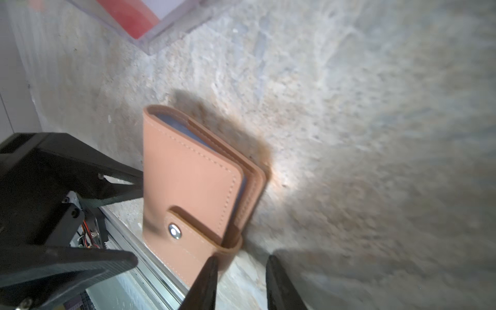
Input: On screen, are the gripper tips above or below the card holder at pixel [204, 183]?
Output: below
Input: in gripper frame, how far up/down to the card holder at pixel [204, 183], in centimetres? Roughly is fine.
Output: up by 4
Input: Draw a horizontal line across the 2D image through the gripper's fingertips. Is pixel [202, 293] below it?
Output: yes
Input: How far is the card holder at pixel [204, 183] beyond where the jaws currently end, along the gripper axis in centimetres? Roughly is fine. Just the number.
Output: 1
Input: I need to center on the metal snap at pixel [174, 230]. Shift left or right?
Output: left
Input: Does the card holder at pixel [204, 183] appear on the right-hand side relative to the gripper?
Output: no
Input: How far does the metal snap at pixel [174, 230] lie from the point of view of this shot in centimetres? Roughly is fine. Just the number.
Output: 11
